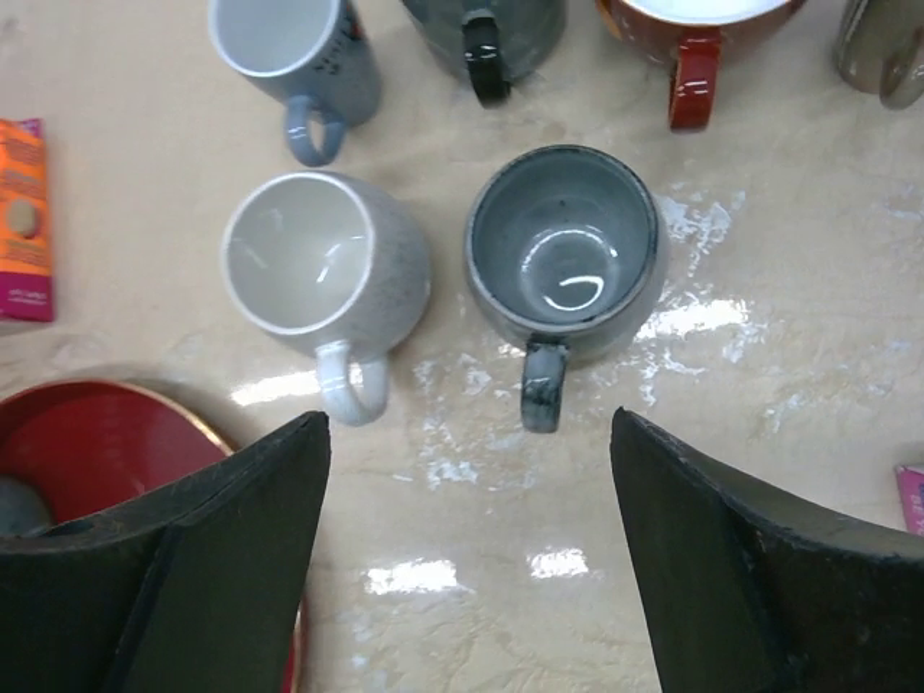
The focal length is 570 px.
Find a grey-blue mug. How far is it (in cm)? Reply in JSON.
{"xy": [566, 246], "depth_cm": 31.1}
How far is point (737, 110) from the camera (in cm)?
30.6
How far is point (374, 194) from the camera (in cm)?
27.4
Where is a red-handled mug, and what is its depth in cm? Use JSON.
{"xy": [687, 36], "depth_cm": 24.1}
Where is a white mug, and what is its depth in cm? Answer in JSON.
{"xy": [325, 260], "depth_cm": 34.4}
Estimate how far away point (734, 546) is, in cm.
7.7
